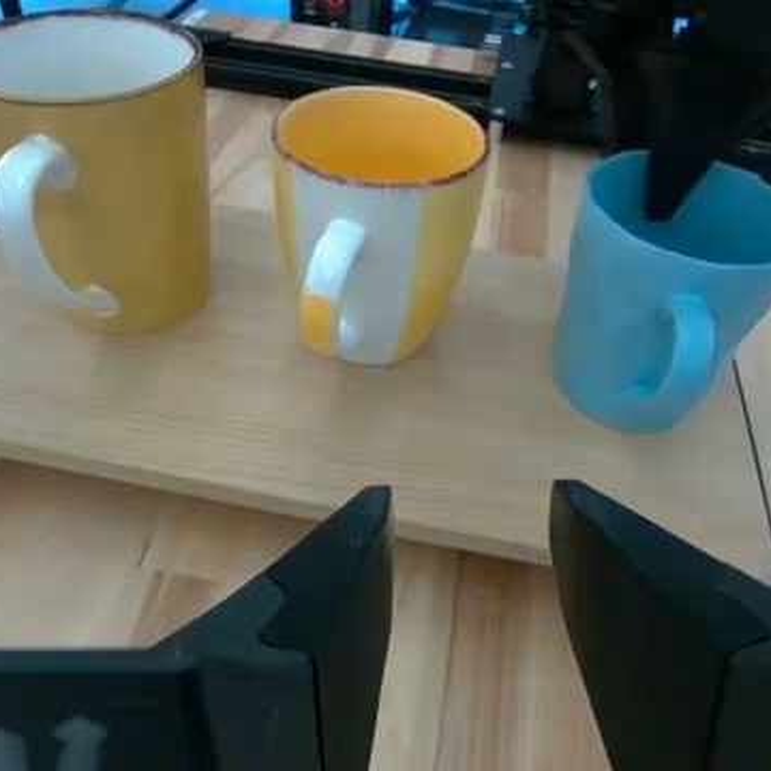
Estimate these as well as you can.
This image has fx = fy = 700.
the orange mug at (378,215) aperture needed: 7.9cm.
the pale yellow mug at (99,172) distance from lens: 26.2cm.
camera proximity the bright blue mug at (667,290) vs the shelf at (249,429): The bright blue mug.
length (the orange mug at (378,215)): 12.2cm.
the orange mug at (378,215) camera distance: 25.2cm.
